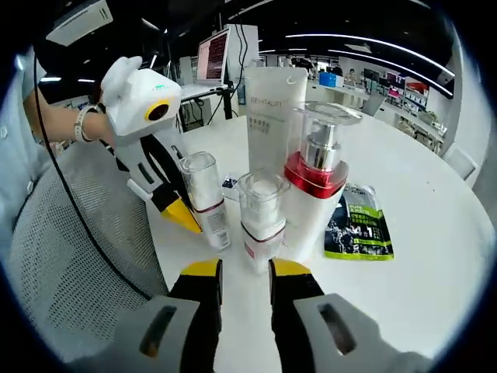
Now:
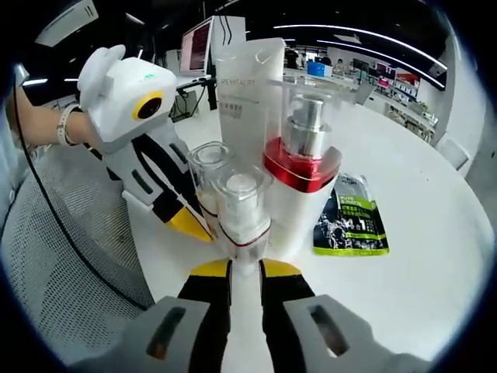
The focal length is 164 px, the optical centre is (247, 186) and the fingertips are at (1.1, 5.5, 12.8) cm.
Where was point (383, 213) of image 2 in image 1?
[389, 222]
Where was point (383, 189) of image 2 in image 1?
[390, 197]
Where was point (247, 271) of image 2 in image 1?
[260, 269]
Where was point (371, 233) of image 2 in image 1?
[377, 240]
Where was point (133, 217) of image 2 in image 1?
[150, 217]
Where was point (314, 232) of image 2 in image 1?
[325, 237]
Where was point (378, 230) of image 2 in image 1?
[384, 237]
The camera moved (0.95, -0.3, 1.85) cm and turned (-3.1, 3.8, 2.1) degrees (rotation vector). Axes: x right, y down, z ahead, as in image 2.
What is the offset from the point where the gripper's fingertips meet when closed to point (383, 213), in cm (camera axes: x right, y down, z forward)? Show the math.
Same point in image 1: (389, 222)
Lens distortion: too large to triangulate
Depth by eye ~ 18.9 cm
Right of the camera ~ 21.4 cm
Down from the camera ~ 4.2 cm
Offset = (right, down, depth) - fingertips = (21.4, 4.2, 18.9) - (1.1, 5.5, 12.8) = (20.3, -1.3, 6.1) cm
Between the fingers? no
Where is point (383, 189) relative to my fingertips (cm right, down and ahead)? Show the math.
Same point in image 1: (390, 197)
Lens distortion: too large to triangulate
Depth by eye ~ 22.6 cm
Right of the camera ~ 25.3 cm
Down from the camera ~ 0.5 cm
Offset = (right, down, depth) - fingertips = (25.3, 0.5, 22.6) - (1.1, 5.5, 12.8) = (24.2, -5.0, 9.8) cm
Between the fingers? no
